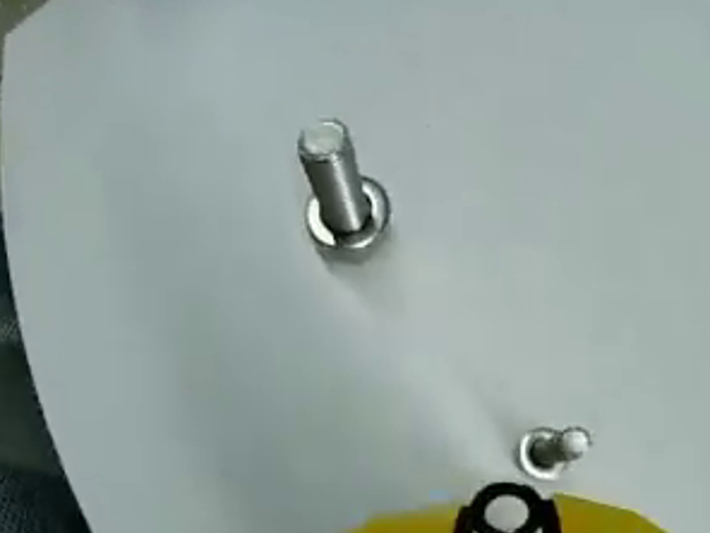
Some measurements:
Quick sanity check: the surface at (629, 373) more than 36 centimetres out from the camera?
No.
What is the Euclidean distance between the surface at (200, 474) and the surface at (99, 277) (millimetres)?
117 millimetres.
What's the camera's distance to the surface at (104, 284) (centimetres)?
24.6 centimetres.
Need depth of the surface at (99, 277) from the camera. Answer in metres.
0.249 metres.
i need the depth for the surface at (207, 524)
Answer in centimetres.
18.9 centimetres.
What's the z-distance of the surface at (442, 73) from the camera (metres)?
0.266 metres.
